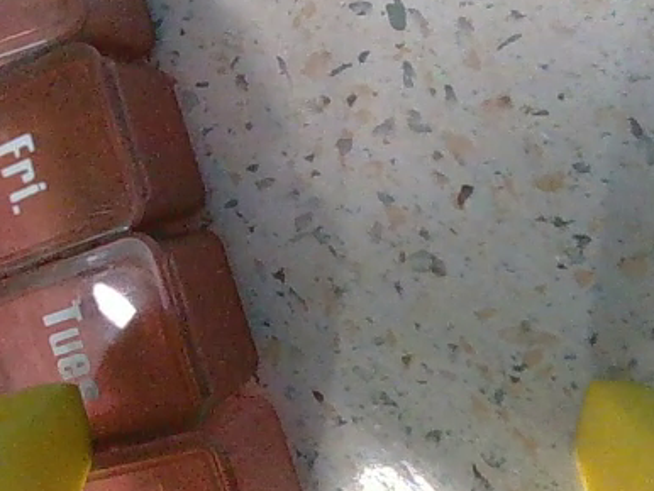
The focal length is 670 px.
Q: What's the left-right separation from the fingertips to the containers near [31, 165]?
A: Left 0.044 m.
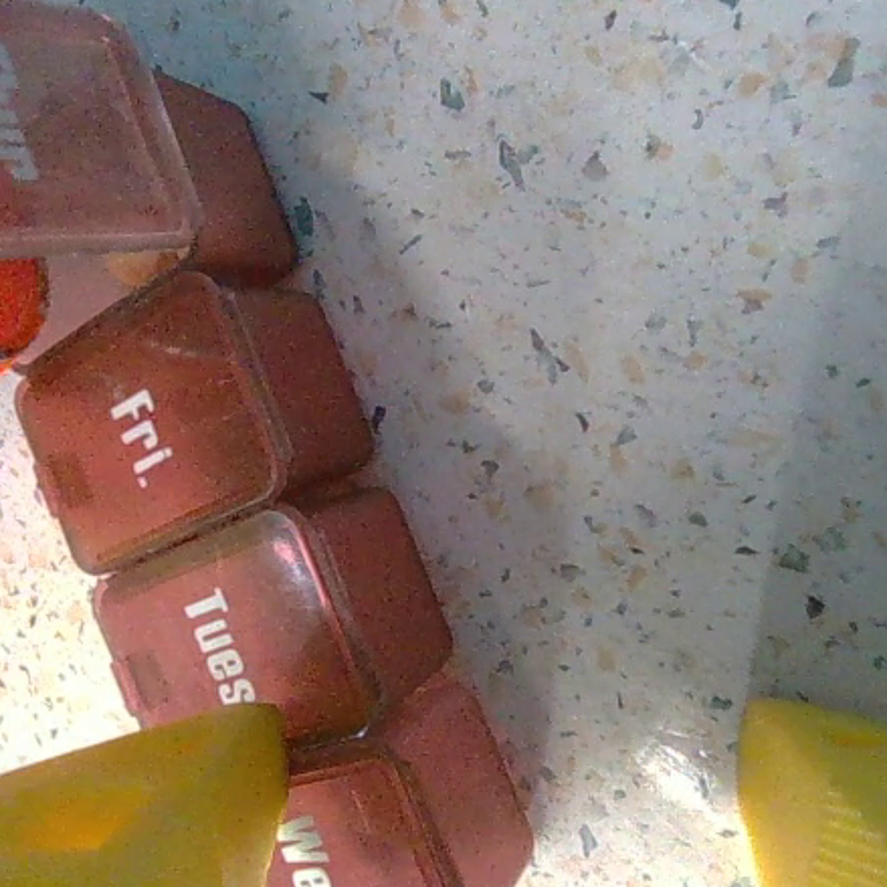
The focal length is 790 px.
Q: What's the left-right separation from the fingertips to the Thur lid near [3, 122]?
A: Left 0.053 m.
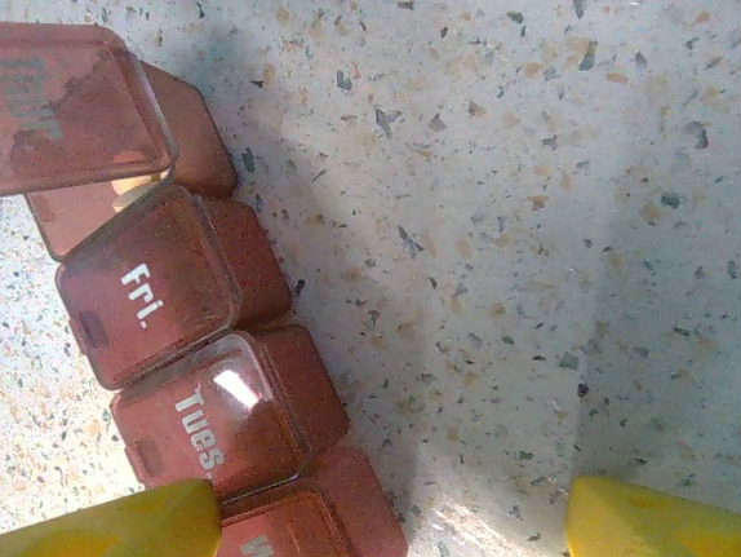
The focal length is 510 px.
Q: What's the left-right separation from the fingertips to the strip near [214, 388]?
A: Left 0.032 m.
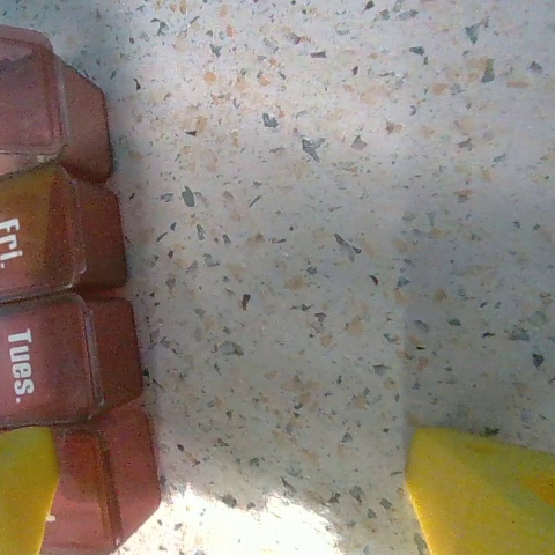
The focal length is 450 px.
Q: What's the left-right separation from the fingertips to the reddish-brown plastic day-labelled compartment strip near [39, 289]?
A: Left 0.043 m.
